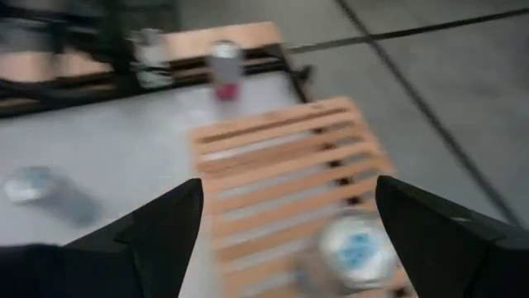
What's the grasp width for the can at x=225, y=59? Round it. Looks like 7 centimetres.
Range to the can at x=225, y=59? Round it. 51 centimetres from the camera.
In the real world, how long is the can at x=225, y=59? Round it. It comes to about 12 centimetres.
